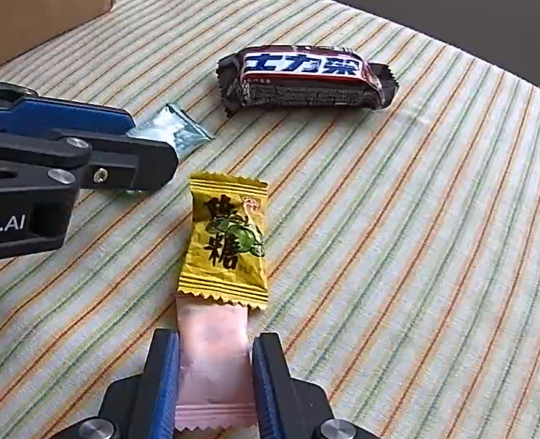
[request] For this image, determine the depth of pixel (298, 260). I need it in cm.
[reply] 14.8 cm.
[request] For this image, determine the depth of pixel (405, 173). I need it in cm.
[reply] 17.2 cm.
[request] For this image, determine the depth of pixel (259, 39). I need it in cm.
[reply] 22.8 cm.
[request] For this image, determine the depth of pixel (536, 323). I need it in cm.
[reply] 13.4 cm.
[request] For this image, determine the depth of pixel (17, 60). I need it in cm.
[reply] 22.5 cm.
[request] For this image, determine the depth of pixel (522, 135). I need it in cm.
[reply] 19.0 cm.
